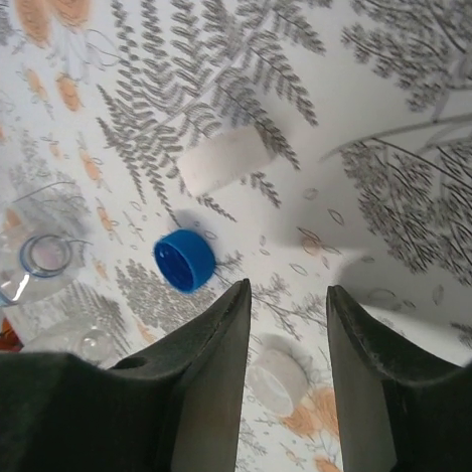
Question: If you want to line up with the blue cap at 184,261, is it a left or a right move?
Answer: left

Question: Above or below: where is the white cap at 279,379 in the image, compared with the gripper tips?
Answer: In the image, the white cap at 279,379 is below the gripper tips.

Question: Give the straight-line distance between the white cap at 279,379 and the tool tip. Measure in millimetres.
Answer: 56 mm away.

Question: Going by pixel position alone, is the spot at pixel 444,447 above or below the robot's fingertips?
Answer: In the shot, the spot at pixel 444,447 is below the robot's fingertips.

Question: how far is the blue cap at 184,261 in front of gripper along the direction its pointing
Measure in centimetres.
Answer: Looks like 4.0 cm.

